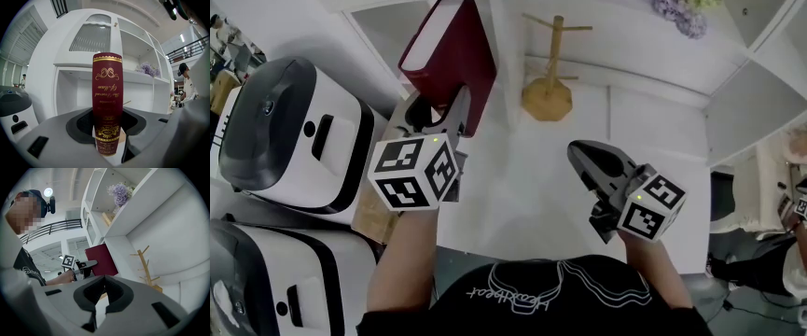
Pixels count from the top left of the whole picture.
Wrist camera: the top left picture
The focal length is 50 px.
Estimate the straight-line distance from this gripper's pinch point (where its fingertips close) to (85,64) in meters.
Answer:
0.160

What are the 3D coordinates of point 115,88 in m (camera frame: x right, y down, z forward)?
(0.014, 0.007, 0.069)

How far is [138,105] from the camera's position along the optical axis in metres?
0.486

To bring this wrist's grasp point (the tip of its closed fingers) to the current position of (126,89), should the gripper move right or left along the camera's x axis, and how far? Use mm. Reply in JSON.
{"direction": "right", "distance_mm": 202}

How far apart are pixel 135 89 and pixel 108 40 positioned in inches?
19.97

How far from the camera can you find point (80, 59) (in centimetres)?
16.4

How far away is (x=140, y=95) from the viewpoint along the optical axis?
0.501 meters

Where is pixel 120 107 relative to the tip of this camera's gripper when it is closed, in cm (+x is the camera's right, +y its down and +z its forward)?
(1.6, -1.5, -3.6)

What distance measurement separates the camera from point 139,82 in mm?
478

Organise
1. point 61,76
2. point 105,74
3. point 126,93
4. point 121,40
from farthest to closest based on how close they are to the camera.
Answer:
point 126,93 > point 121,40 > point 61,76 > point 105,74

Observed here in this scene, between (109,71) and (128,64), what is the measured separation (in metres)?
0.525

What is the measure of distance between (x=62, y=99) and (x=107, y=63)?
270 mm

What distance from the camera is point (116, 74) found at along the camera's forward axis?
0.069m

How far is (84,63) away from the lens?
167 millimetres

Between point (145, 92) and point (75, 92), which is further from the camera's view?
point (145, 92)

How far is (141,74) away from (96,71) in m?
0.255

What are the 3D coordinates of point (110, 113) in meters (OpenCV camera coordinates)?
(0.007, 0.045, 0.069)

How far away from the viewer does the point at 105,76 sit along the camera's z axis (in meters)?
0.066

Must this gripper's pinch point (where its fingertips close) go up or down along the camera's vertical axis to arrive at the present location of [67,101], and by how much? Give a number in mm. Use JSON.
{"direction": "down", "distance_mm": 53}

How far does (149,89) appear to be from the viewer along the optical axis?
1.778 feet

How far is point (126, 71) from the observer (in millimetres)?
209

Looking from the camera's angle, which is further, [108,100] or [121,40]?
[121,40]

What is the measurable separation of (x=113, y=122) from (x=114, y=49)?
9.84 inches

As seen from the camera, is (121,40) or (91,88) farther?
(91,88)

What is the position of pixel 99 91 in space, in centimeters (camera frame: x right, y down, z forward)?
(-0.8, 1.0, 6.9)

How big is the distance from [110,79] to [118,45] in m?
0.229

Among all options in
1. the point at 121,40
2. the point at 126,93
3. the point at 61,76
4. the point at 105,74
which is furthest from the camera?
the point at 126,93
